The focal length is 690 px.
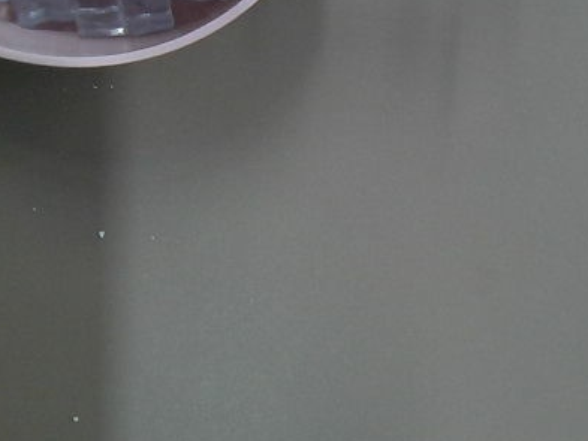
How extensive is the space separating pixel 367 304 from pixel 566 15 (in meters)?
0.19

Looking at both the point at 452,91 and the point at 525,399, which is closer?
the point at 452,91

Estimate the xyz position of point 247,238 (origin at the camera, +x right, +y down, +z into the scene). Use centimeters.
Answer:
(-2.4, 0.9, 36.3)

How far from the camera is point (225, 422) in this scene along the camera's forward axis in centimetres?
37.9

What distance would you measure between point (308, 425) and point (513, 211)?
160 mm

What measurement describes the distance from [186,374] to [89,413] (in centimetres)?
5.3

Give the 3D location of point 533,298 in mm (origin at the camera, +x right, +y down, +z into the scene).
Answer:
(132, 43, 375)

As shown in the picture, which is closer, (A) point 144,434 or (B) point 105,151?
(B) point 105,151

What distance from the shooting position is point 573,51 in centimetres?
35.4

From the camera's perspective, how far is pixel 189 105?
13.83 inches

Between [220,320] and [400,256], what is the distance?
100 mm

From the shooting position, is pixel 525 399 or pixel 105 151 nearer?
pixel 105 151

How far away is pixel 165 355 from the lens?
1.218 ft

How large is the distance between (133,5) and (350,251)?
0.533 feet

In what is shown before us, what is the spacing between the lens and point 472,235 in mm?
368

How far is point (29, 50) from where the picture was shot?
0.846 ft

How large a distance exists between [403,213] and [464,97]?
0.226ft

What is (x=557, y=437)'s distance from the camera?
38.8 centimetres

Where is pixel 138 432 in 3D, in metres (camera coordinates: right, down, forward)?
(-0.081, 0.111, 0.377)

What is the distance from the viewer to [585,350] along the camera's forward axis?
38.1 cm

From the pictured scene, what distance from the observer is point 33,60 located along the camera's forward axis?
10.00 inches
